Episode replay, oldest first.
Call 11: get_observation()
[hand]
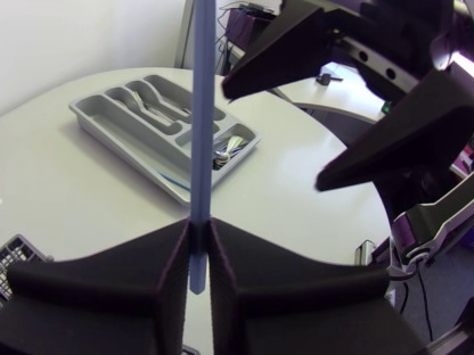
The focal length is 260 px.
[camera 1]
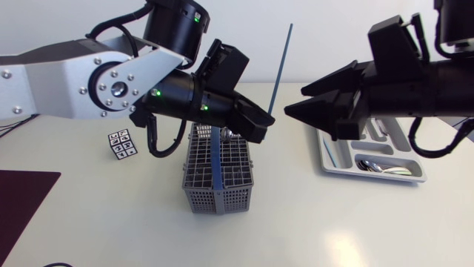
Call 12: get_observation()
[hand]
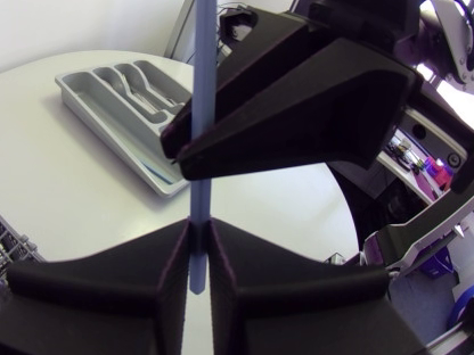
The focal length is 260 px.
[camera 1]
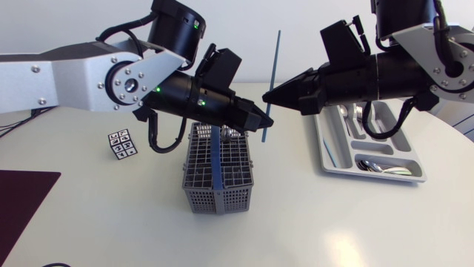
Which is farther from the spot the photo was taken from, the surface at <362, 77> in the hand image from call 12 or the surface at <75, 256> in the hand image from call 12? the surface at <75, 256> in the hand image from call 12
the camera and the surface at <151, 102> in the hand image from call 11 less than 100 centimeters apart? yes
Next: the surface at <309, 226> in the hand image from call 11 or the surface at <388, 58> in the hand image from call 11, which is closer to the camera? the surface at <388, 58> in the hand image from call 11
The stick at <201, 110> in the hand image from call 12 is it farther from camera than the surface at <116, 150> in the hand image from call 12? no
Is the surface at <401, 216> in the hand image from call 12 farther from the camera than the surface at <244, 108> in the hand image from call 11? yes
